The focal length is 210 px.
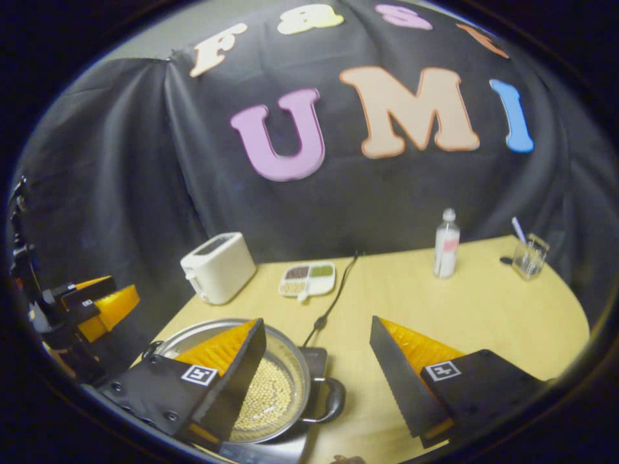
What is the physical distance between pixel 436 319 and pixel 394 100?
0.63 meters

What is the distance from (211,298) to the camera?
505mm

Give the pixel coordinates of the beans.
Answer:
(266,399)

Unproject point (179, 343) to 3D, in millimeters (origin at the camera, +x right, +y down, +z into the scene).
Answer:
(-232, 218, 261)

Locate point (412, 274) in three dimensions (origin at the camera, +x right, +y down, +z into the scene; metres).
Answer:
(0.280, 0.132, 0.508)

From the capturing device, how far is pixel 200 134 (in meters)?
0.58

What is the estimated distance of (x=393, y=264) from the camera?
579 millimetres

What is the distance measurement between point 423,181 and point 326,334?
0.52m

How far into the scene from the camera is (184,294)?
0.65m

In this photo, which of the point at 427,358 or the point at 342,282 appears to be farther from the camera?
the point at 342,282

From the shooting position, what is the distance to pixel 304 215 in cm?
65.1

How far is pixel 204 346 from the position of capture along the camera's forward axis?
0.10 meters

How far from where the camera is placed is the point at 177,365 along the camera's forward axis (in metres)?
0.06

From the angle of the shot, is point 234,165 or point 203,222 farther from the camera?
point 203,222

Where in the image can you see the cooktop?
(284, 445)

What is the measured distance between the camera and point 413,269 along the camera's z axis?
52.9 centimetres

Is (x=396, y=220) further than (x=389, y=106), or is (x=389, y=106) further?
(x=396, y=220)

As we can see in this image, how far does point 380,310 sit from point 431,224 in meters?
0.35

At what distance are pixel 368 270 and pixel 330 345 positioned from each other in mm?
292
